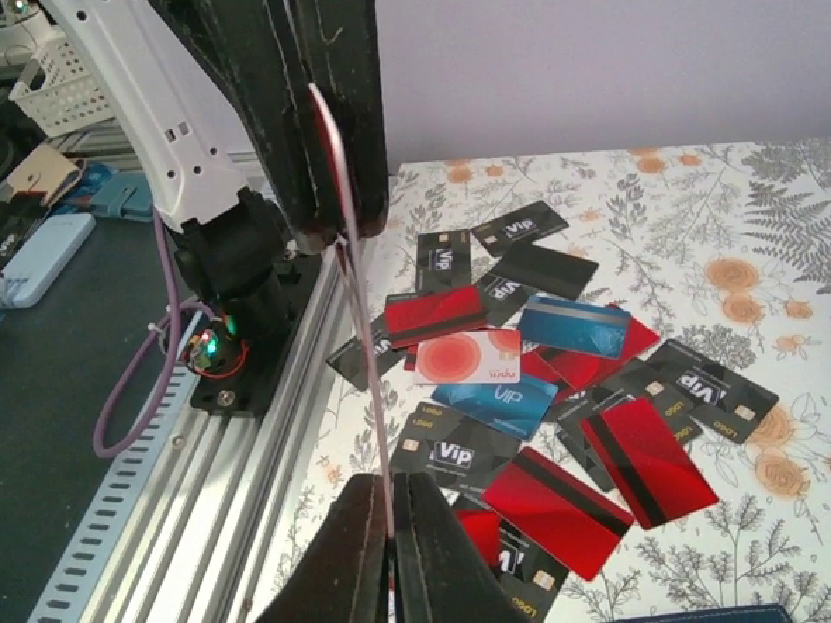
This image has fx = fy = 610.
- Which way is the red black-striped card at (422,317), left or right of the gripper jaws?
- Right
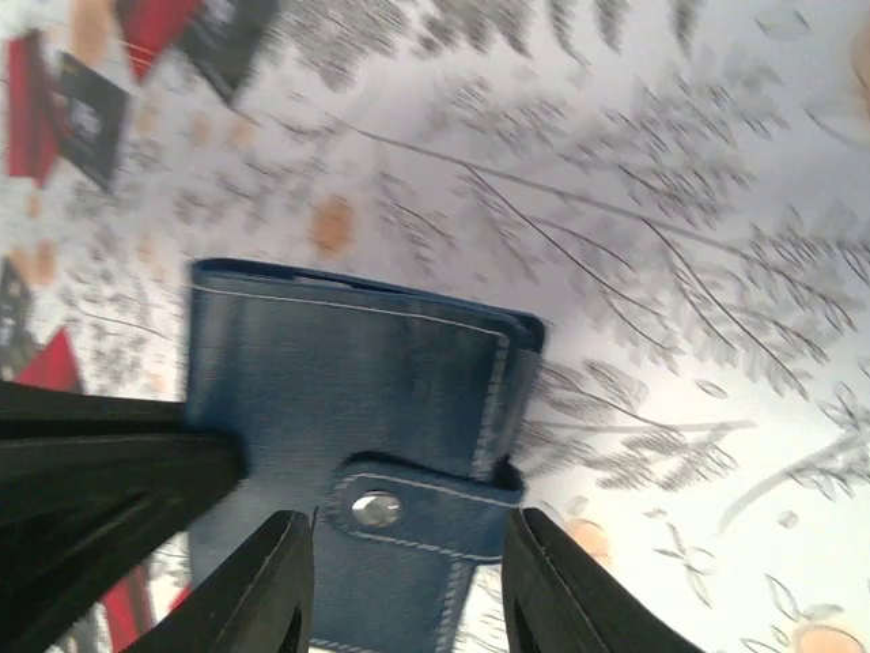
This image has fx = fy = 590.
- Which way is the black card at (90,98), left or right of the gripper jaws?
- Left
